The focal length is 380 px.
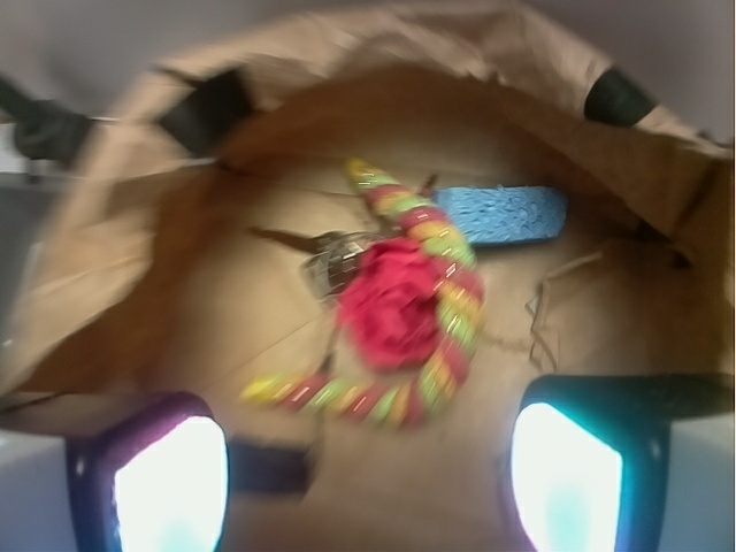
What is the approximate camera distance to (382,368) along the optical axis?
0.190m

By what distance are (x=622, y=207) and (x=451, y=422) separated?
0.140 metres

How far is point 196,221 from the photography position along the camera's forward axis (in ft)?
0.691

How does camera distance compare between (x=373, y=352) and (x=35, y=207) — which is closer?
(x=373, y=352)

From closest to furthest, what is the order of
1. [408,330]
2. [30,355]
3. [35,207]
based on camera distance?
[30,355], [408,330], [35,207]

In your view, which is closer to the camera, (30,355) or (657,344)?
(30,355)

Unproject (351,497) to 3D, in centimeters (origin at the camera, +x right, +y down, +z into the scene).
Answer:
(0.1, 10.8, 18.6)

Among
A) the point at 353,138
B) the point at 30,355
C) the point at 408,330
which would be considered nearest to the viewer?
the point at 30,355

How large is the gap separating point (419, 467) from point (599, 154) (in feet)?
0.538

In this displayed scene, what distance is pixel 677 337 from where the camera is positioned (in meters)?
0.167

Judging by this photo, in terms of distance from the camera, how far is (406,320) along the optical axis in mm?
157

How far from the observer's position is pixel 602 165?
0.154 meters

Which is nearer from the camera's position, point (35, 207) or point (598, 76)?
point (598, 76)

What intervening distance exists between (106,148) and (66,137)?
0.626 ft

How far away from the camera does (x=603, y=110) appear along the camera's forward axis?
0.446 ft

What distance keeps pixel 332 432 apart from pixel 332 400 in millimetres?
17

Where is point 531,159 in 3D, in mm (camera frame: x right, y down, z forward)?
(93, -62, 190)

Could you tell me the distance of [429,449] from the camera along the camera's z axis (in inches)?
7.32

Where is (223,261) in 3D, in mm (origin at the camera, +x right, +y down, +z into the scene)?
(-72, -11, 216)

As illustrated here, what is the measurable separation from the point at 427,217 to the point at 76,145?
0.273 m

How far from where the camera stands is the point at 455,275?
14.8cm

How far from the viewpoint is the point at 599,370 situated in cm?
18.1

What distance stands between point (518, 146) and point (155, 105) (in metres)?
0.165
